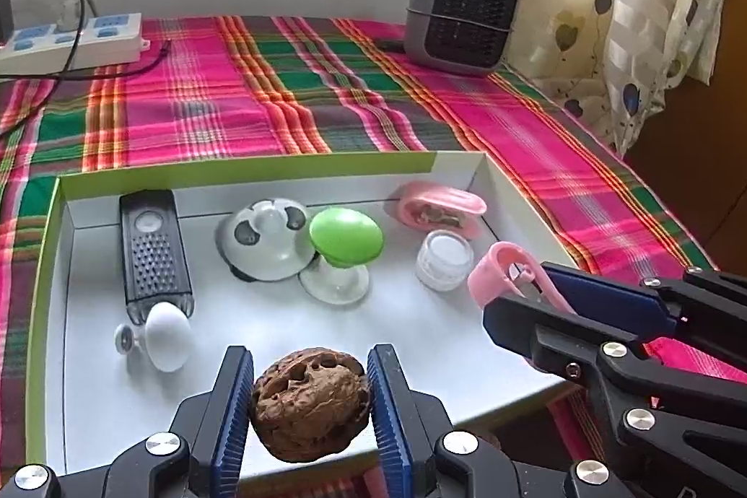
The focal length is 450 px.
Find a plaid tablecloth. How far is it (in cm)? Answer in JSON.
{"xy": [237, 102], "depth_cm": 31.9}
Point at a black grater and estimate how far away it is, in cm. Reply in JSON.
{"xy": [154, 253], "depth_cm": 17.7}
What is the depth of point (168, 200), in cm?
20.1
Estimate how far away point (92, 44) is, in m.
0.325
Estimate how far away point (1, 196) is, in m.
0.215
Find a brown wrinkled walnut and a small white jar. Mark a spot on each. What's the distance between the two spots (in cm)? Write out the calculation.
Brown wrinkled walnut: at (313, 403), depth ≈ 9.7 cm
Small white jar: at (443, 260), depth ≈ 20.8 cm
Gap across the image ≈ 7.0 cm
Depth gap = 20.8 - 9.7 = 11.1 cm
Distance = √(gap across the image² + depth gap²) = √(7.0² + 11.1²) = 13.1 cm
